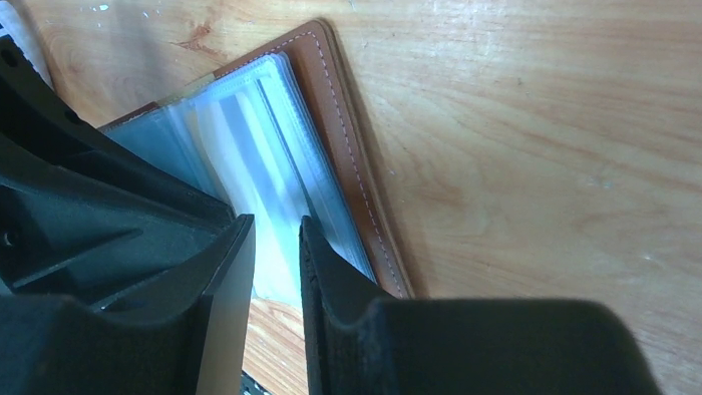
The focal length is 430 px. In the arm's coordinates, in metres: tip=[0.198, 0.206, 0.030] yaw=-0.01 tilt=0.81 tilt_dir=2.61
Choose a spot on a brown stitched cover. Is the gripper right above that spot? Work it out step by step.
Brown stitched cover: at (309, 45)
Where the gripper would land: (294, 212)
Error right in the image ≈ 0.002 m
Error up in the image ≈ 0.059 m
Image right, in the arm's axes = (cos(yaw), sin(yaw)) = (cos(-0.01), sin(-0.01)) = (1.000, -0.010)
Image up, in the arm's axes = (-sin(yaw), cos(yaw)) = (0.010, 1.000)
Move = error right × image right + error up × image up = 0.002 × (1.000, -0.010) + 0.059 × (0.010, 1.000) = (0.003, 0.059) m
Goal = tip + move = (0.198, 0.206) + (0.003, 0.059) = (0.201, 0.265) m
Length of the move = √(0.003² + 0.059²) = 0.059 m
Lined up (within 0.02 m)? 0.059 ≥ 0.02, so no
